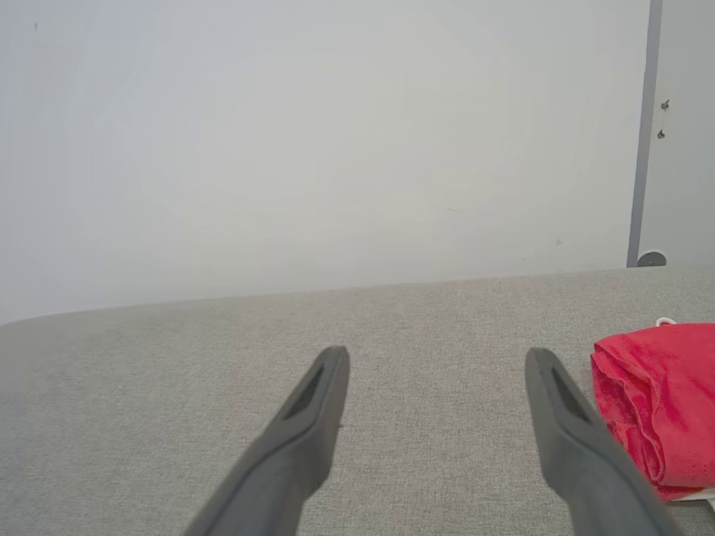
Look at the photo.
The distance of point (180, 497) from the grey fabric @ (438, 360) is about 200mm.
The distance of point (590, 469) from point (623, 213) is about 639mm.
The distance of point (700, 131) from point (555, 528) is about 566mm.
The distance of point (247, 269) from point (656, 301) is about 621mm.
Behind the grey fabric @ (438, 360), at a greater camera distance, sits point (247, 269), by 439mm.
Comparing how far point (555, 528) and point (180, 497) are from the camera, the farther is point (180, 497).
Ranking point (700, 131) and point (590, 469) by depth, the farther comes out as point (700, 131).
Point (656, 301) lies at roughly 371mm from the camera.
